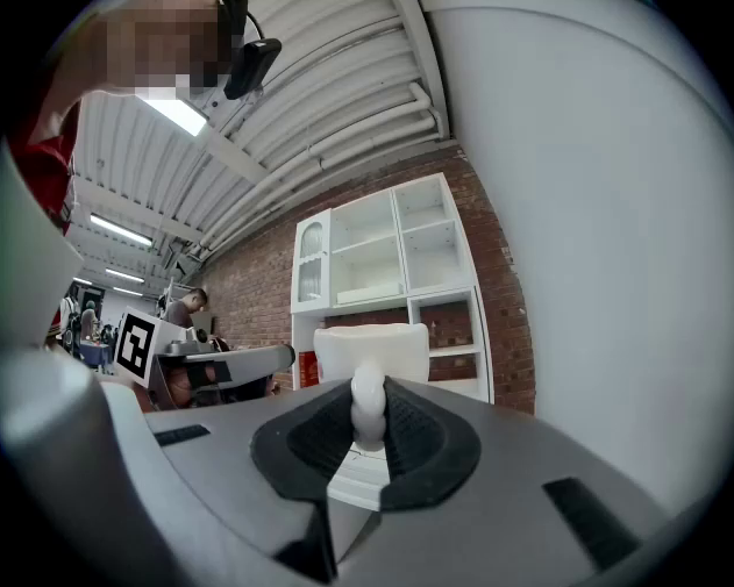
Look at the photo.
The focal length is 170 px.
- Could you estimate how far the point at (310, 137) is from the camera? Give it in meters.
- Approximately 1.31 meters.
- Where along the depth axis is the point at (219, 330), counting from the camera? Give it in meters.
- Approximately 2.06 meters.
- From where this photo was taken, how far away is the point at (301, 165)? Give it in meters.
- Approximately 1.37 meters.
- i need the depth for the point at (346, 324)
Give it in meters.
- Approximately 1.22 meters.
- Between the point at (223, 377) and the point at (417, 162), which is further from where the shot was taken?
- The point at (417, 162).
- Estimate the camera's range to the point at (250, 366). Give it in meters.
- Approximately 0.14 meters.
